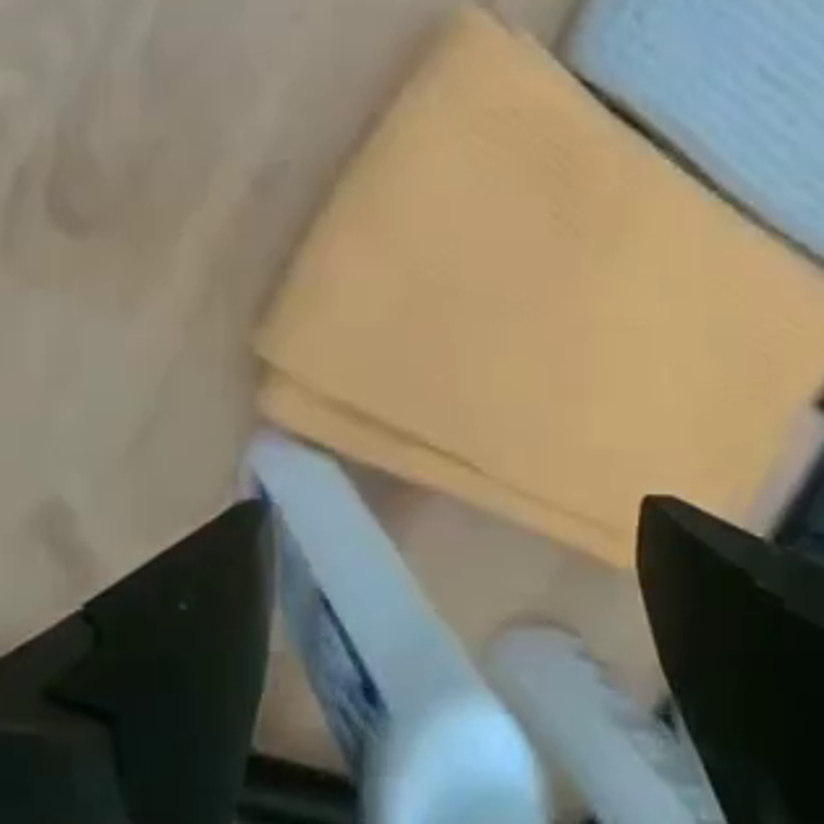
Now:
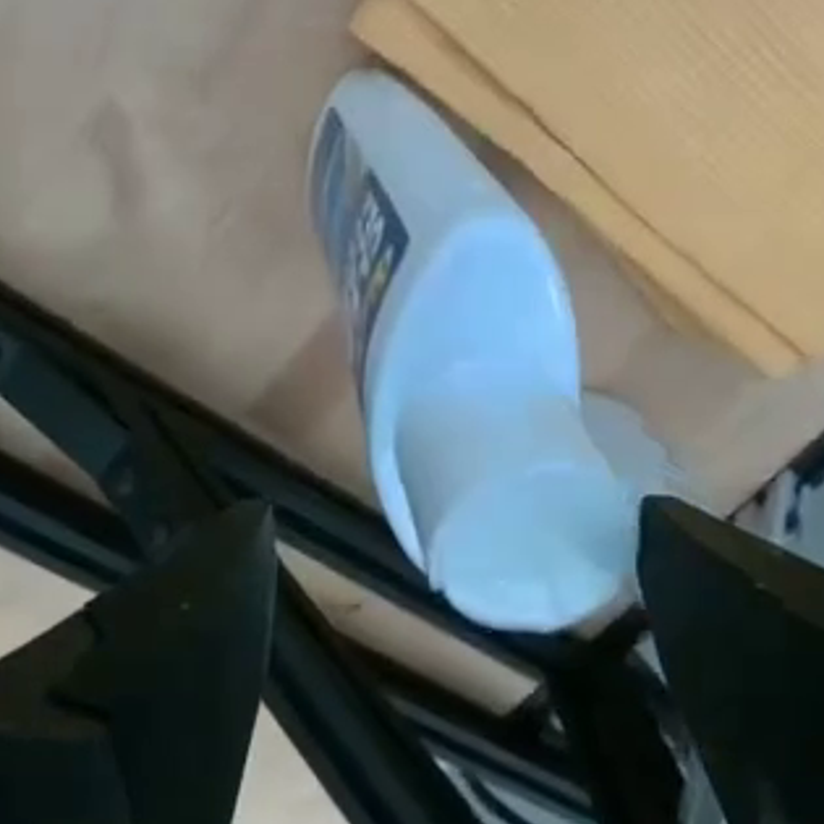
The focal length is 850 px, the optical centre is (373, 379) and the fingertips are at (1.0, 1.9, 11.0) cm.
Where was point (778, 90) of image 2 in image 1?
[632, 368]
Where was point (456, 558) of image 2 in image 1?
out of view
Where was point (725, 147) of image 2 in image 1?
[591, 422]
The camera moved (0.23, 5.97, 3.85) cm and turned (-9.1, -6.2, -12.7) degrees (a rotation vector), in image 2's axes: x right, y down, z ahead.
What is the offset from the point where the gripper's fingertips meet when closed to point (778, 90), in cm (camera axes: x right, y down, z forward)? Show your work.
Match in image 1: (632, 368)
Lens distortion: small
With the camera's turn undone = (632, 368) rotated by (9.1, 6.2, 12.7) degrees = (750, 301)
Shift in y = 301 - 90 = 211 px
Pixels from centre = 301 - 379 = -78 px
Depth = (focal length * move down - pixels from centre * move ahead) / shift = (850 * 5.97 - (-78) * 3.85) / 211 = (5074.5 - (-300.3)) / 211 = 5374.8 / 211 = 25.5 cm
Right of the camera: about 12.3 cm
Down from the camera: about -8.8 cm
From the fingertips = (right, down, depth) - fingertips = (12.3, -8.8, 25.5) - (1.0, 1.9, 11.0) = (11.3, -10.7, 14.5) cm
Between the fingers? no
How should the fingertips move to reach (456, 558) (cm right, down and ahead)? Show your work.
Match in image 1: out of view, so can't triangulate
Estimated depth: about 11.0 cm
Right of the camera = (x - centre x) * depth / focal length = (456 - 373) * 11.0 / 850 = 1.1 cm
Down from the camera = (y - centre y) * depth / focal length = (558 - 379) * 11.0 / 850 = 2.3 cm
From the fingertips = (right, down, depth) - fingertips = (1.1, 2.3, 11.0) - (1.0, 1.9, 11.0) = (0.1, 0.4, 0.0) cm
Between the fingers? yes
